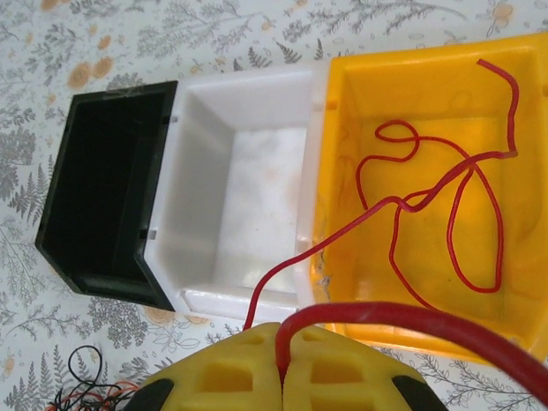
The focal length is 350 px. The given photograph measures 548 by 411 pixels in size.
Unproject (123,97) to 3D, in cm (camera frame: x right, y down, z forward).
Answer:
(-12.7, -9.1, 29.0)

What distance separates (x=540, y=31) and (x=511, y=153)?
0.396 feet

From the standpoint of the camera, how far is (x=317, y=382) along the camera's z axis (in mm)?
73

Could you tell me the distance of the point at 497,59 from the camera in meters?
0.19

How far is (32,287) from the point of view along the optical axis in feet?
1.28

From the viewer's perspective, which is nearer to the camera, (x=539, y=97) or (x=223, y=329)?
(x=539, y=97)

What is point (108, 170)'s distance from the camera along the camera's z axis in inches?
13.41

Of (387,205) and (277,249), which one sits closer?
(387,205)

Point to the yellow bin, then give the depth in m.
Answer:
(341, 172), 0.219 m

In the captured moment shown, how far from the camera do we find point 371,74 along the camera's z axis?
21.5 centimetres

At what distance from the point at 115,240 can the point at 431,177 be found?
0.985ft

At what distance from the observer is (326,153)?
206mm

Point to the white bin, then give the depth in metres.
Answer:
(239, 181), 0.317 metres

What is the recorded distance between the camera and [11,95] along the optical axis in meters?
0.50

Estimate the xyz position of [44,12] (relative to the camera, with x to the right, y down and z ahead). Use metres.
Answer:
(-0.347, -0.291, 0.519)

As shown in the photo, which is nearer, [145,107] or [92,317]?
[145,107]

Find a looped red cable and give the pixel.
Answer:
(457, 205)

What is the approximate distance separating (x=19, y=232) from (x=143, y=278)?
214 mm

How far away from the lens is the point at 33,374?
359 millimetres

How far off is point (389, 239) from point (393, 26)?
0.19 metres
